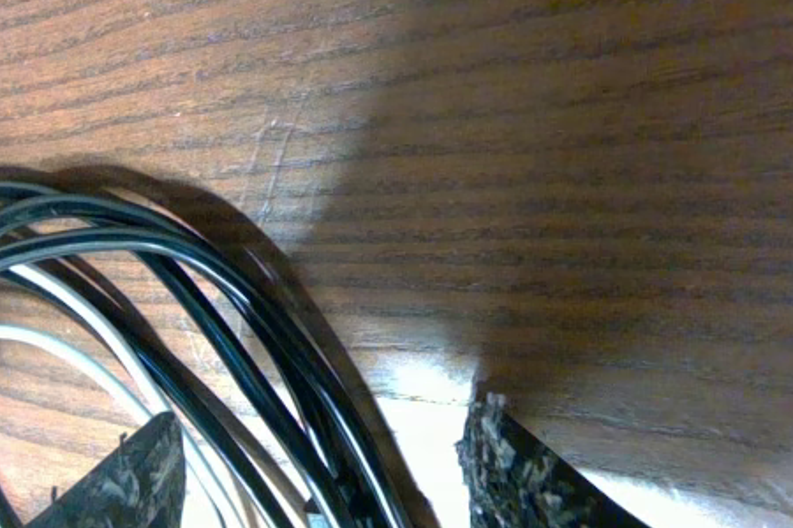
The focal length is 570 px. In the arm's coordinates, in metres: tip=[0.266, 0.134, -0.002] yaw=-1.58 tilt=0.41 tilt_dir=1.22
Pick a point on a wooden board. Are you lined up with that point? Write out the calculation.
Wooden board: at (538, 139)
Going straight down, the gripper lands at: (335, 440)
Gap right in the picture ≈ 0.029 m
Gap up in the picture ≈ 0.054 m
Picture right, in the arm's axes = (cos(yaw), sin(yaw)) = (cos(-1.58), sin(-1.58)) = (-0.009, -1.000)
Picture up, in the arm's axes = (-sin(yaw), cos(yaw)) = (1.000, -0.009)
Move = gap right × picture right + gap up × picture up = 0.029 × (-0.009, -1.000) + 0.054 × (1.000, -0.009) = (0.054, -0.029) m
New position = tip + move = (0.266, 0.134) + (0.054, -0.029) = (0.320, 0.105) m
Distance to move = √(0.054² + (-0.029)²) = 0.061 m
Lined up (within 0.02 m)? 0.061 ≥ 0.02, so no
